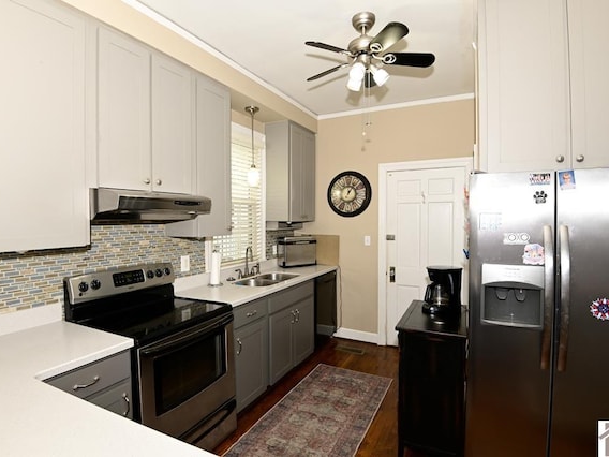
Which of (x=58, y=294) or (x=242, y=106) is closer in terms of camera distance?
(x=58, y=294)

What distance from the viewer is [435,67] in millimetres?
3015

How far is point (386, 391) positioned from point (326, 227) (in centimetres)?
199

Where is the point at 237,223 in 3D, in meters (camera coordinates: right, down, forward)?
(-0.68, -0.05, 3.57)

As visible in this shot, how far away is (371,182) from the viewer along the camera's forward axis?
4113mm

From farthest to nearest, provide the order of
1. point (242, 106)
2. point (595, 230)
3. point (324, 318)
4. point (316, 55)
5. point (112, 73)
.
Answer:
point (324, 318) > point (242, 106) > point (316, 55) > point (112, 73) > point (595, 230)

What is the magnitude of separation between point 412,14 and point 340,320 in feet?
10.7

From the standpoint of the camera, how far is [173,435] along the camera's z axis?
1881 millimetres

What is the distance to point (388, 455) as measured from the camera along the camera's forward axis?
7.24ft

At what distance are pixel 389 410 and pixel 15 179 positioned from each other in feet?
9.10

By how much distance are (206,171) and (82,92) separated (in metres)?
0.95

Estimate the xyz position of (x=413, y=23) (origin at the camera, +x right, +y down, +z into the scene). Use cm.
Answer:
(73, -138, 236)

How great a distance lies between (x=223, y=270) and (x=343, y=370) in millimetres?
1502

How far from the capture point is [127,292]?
86.3 inches

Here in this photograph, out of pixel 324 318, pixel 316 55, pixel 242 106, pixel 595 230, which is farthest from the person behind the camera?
pixel 324 318

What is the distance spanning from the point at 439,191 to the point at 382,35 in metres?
2.24

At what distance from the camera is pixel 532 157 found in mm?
1866

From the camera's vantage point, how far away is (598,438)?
163cm

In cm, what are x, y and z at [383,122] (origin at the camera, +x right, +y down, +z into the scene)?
(90, -121, 404)

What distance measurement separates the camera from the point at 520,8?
1.88 metres

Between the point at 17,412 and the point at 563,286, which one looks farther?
the point at 563,286

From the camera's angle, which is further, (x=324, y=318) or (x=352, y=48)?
(x=324, y=318)

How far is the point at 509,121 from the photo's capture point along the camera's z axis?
190 cm
